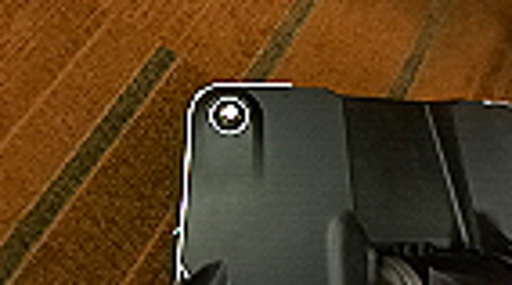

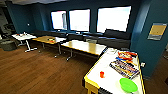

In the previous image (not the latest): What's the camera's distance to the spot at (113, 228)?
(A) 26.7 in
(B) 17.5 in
A

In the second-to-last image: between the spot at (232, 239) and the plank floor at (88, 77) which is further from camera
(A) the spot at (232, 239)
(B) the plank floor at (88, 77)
B

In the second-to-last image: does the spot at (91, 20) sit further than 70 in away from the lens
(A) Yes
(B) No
B

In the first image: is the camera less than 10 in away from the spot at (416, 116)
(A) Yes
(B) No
B

